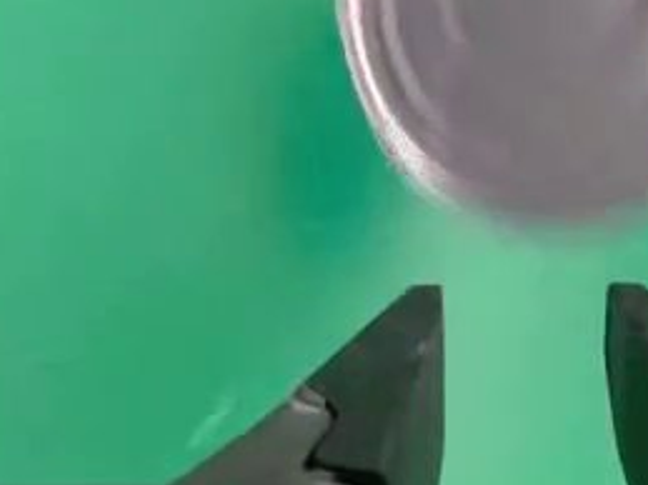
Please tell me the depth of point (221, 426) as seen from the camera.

0.235 m

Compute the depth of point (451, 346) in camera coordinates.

0.244 m

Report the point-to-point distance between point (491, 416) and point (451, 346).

0.024 m

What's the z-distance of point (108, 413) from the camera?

0.232 m

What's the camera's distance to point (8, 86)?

0.235 m

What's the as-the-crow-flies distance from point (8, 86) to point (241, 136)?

0.064 m

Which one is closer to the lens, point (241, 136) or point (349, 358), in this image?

point (349, 358)

